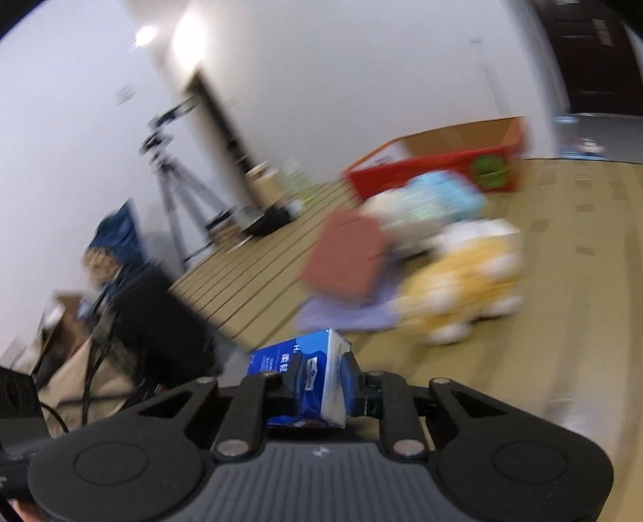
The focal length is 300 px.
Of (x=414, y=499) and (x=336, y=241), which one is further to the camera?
(x=336, y=241)

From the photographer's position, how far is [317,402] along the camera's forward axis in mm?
116

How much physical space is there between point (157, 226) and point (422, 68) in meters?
1.648

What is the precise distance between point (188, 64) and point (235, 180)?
1.798 m

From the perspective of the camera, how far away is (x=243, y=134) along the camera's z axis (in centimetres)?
291.1

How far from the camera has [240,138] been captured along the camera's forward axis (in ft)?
9.849

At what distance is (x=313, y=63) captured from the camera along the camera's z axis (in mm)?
1669

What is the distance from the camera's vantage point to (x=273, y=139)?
103.56 inches

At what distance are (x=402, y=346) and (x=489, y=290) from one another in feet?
0.283

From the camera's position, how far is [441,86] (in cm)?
126.1

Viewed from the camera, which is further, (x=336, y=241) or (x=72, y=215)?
(x=72, y=215)

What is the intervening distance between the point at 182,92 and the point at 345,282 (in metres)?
4.304

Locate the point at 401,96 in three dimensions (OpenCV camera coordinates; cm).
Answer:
(47.6, -115.9, 147.3)

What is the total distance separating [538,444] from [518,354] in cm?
15.5

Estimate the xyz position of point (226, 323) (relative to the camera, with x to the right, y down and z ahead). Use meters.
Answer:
(-0.141, 0.050, 0.425)

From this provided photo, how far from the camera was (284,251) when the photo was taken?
557mm

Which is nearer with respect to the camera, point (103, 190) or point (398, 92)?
point (103, 190)

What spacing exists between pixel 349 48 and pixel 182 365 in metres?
1.991

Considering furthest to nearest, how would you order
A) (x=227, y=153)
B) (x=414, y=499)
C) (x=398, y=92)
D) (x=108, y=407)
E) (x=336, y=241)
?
(x=227, y=153), (x=398, y=92), (x=108, y=407), (x=336, y=241), (x=414, y=499)

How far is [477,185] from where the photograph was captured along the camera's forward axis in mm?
377

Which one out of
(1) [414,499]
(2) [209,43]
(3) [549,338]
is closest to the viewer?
(1) [414,499]

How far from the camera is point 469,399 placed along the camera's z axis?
0.255ft

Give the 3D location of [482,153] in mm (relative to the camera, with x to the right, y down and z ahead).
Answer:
(220, -187, 337)
